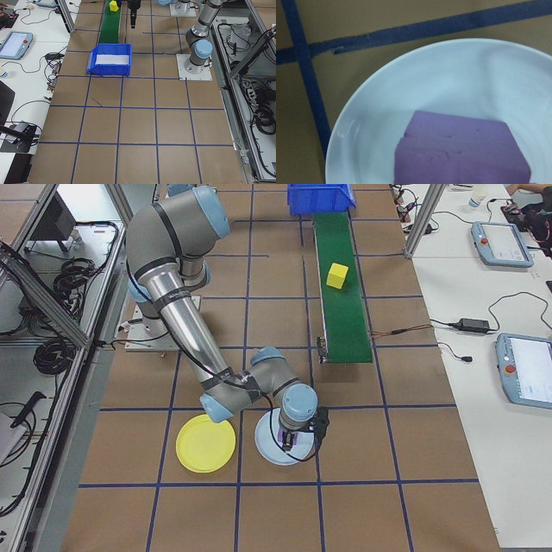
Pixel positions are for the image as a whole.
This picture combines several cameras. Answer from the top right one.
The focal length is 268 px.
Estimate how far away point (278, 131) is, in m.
0.20
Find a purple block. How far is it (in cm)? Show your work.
Pixel: (459, 175)
Edge pixels: (394, 171), (529, 177)
Size in pixels = sqrt((529 - 394)^2 + (177 - 171)^2) = 135 px
Real size ≈ 6.2 cm
Depth = focal length * real size / size in pixels = 268 * 6.2 / 135 = 12.3 cm
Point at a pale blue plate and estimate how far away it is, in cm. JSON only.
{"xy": [410, 72], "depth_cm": 16.6}
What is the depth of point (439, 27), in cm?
16.8
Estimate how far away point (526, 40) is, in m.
0.16
